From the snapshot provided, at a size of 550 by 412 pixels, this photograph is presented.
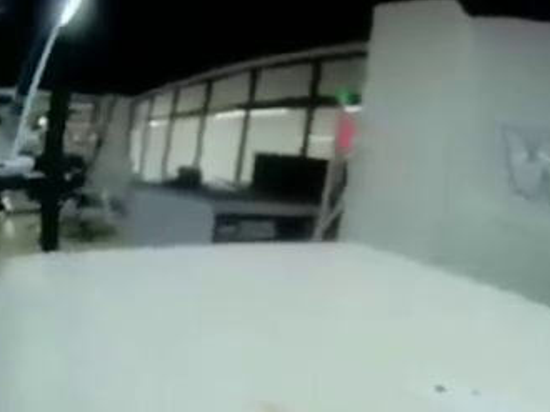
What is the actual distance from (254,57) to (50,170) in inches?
160.73

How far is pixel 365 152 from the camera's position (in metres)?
2.751

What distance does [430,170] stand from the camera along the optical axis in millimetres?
2492

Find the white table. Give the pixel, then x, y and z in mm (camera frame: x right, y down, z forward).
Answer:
[55, 367], at (-152, 102, 189)

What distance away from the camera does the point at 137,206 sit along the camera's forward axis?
2572 millimetres

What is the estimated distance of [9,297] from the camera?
0.915 feet

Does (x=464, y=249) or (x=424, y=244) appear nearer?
(x=464, y=249)

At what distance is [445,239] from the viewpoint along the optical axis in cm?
111.0

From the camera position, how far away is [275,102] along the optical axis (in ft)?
13.276

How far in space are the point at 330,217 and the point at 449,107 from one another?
128.6 centimetres

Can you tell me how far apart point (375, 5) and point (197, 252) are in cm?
303.5

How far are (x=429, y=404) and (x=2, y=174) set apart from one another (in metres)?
0.512

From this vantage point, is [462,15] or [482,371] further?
[462,15]

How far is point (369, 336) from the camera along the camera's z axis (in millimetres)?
341

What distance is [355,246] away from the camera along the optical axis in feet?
3.241

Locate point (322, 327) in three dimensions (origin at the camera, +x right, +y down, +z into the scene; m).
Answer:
(0.049, 0.124, 0.345)

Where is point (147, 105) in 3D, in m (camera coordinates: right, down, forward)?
(-1.971, -1.650, 5.197)

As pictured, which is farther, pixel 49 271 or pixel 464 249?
pixel 464 249
